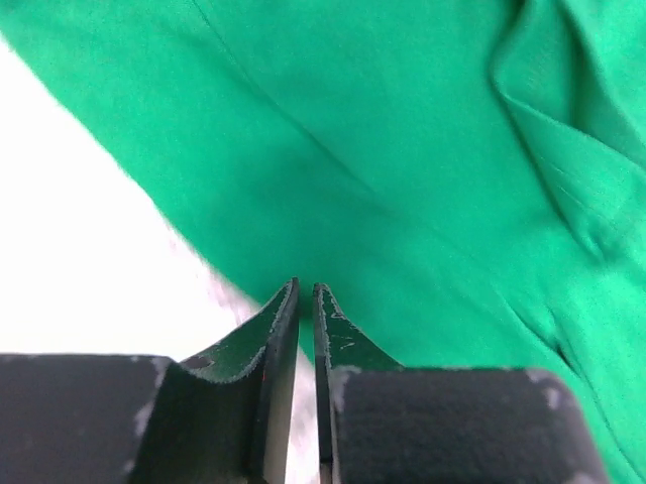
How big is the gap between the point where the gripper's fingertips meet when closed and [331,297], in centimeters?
2.5

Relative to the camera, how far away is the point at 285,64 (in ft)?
0.46

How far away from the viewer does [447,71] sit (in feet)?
0.49

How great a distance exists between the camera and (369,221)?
0.523ft

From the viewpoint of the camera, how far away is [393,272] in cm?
16.4

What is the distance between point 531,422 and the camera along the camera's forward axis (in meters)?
0.03

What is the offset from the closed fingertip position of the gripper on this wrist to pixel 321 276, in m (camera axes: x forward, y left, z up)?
(0.013, -0.006, 0.004)

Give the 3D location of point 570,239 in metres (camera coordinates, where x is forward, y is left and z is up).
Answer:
(0.173, -0.110, 0.002)

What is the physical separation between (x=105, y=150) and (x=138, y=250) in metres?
0.04

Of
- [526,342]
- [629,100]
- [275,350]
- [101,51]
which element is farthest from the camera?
[526,342]

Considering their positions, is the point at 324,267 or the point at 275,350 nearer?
the point at 275,350

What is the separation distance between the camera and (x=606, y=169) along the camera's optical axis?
6.27 inches

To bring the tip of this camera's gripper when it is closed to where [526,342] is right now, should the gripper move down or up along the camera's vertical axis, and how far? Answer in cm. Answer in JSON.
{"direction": "down", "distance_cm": 2.8}

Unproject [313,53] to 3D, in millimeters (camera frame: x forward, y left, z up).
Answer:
(141, 3, 68)

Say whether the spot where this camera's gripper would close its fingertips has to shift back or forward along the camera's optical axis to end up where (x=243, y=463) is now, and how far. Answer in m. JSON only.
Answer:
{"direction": "back", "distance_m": 0.084}

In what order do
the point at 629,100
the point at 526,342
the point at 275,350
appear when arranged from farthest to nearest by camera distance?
the point at 526,342
the point at 629,100
the point at 275,350

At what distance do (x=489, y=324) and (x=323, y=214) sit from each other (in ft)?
0.29

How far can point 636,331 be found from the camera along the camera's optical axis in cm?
19.0

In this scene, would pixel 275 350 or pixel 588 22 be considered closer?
pixel 275 350

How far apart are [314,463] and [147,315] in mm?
108

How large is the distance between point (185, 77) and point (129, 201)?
4.9 centimetres

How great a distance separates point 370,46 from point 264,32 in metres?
0.04

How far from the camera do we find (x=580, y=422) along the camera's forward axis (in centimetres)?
3.2

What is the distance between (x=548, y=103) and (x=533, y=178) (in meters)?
0.03

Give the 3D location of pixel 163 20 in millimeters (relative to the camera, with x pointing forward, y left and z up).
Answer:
(132, 54, 76)

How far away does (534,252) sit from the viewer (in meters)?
0.17
